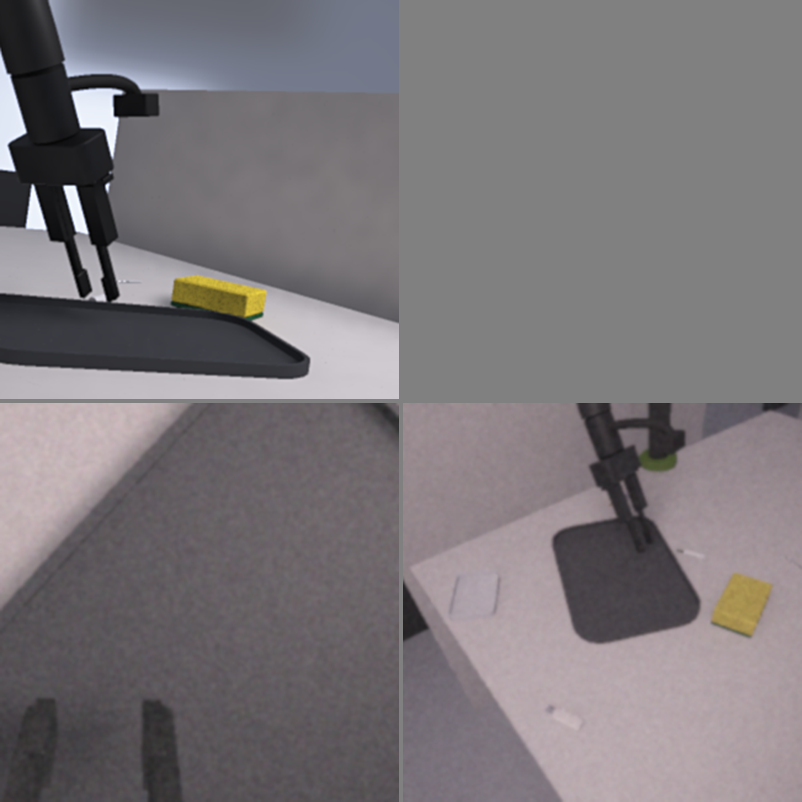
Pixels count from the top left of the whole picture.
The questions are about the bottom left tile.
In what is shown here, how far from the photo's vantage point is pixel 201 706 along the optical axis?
0.20 m

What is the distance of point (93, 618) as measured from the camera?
194mm

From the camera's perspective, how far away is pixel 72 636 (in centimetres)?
19.2

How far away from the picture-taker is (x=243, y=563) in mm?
206

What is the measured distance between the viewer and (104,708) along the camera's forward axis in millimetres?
194
